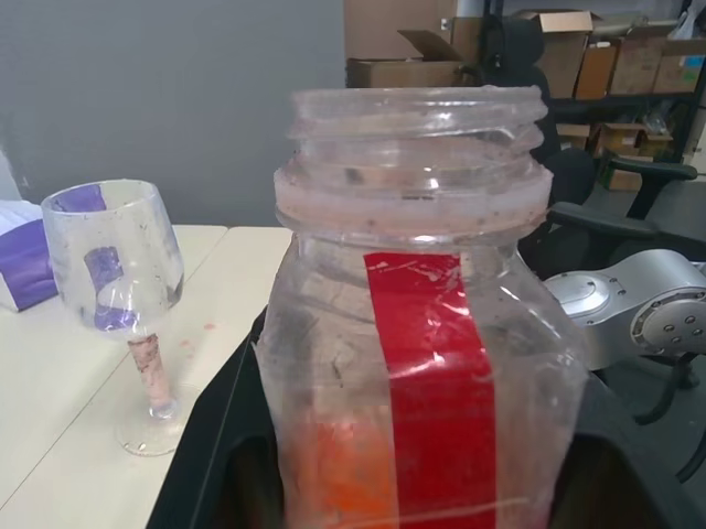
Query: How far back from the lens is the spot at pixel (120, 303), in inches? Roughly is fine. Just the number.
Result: 10
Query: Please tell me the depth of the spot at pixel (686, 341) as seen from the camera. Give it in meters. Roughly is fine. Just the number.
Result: 0.27
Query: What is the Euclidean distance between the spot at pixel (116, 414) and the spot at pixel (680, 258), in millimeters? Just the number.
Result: 416
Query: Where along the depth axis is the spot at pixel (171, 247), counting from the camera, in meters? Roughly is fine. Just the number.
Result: 0.27
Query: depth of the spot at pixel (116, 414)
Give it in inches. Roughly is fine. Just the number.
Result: 13
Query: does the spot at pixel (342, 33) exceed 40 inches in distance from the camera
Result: No.
